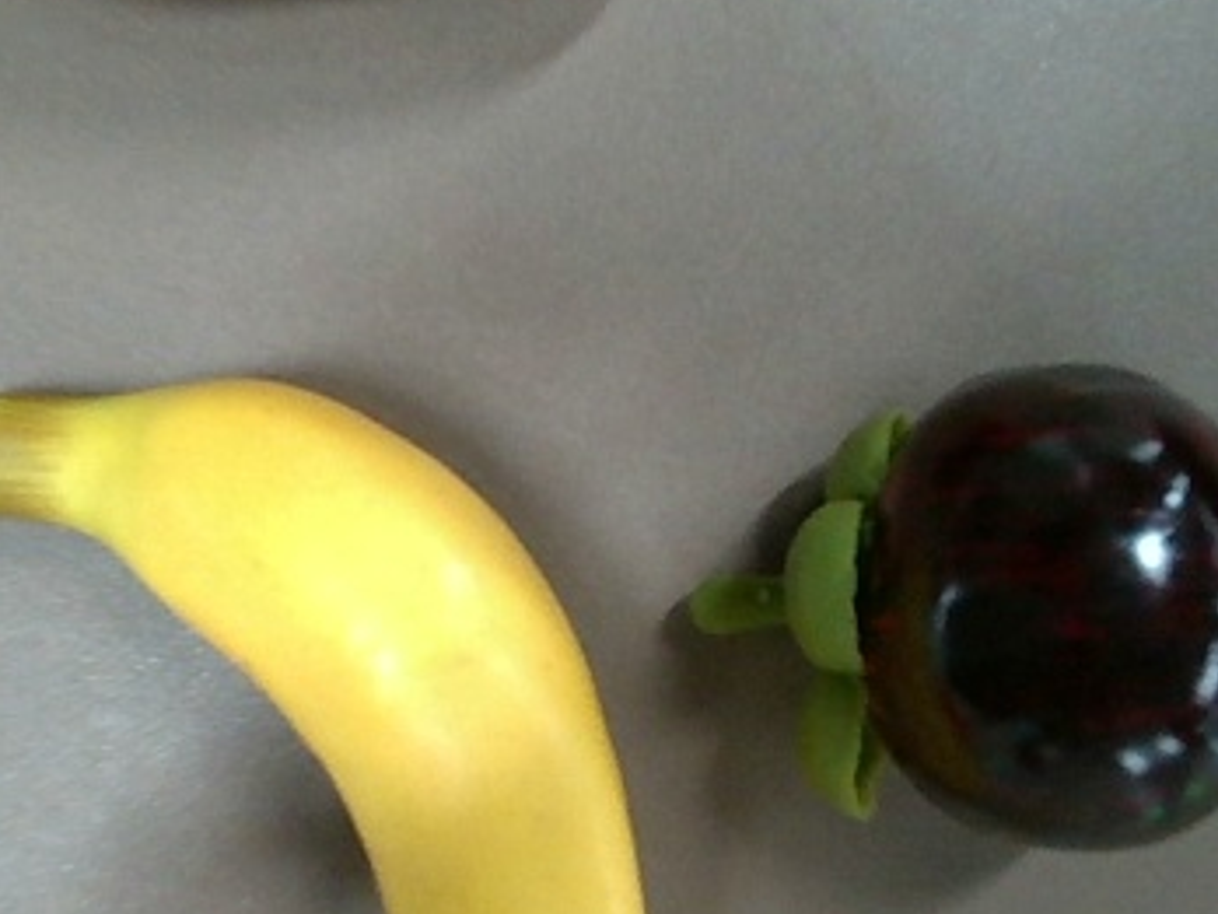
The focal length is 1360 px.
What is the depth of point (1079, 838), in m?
0.164
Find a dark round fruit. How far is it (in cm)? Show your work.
Position in the image: (1083, 590)
Opposite edges: (1083, 369), (1083, 842)
Size in pixels = 842 - 369 = 473 px
Real size ~ 5.8 cm
Distance from the camera = focal length * real size / size in pixels = 1360 * 5.8 / 473 = 16.7 cm
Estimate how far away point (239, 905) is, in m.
0.207
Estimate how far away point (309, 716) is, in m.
0.174
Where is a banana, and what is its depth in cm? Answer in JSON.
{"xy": [327, 555], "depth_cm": 17.1}
